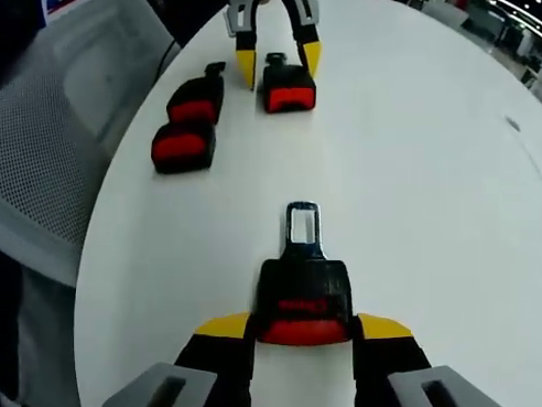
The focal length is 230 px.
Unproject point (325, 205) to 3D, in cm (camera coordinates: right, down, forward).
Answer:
(4.0, 0.2, 16.8)

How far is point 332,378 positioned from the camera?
0.346ft

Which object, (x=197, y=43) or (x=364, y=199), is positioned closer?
(x=364, y=199)

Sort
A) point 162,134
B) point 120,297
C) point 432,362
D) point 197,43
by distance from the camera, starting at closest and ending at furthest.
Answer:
point 432,362 < point 120,297 < point 162,134 < point 197,43

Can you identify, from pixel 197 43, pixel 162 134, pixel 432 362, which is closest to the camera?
pixel 432 362

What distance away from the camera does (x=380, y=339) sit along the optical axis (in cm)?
7.4

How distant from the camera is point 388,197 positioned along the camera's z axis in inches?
6.66

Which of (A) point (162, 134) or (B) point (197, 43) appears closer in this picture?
(A) point (162, 134)

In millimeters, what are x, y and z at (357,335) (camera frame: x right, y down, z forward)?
(37, 59, 86)

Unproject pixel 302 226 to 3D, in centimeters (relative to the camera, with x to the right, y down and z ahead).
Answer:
(2.1, 1.6, 15.7)

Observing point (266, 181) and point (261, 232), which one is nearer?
point (261, 232)

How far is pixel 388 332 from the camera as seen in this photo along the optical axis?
7.8 centimetres

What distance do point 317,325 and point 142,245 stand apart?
135 millimetres

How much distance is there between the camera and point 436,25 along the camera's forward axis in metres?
0.65

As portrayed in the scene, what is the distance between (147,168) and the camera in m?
0.20

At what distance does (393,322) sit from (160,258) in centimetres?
15.0

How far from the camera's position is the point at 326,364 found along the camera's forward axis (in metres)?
0.11

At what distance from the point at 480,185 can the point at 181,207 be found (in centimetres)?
28.9

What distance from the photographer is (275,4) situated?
1.916ft

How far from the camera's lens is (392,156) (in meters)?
0.19

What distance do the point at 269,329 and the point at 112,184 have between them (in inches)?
7.61

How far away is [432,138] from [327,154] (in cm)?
13.3

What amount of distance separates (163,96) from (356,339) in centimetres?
32.5
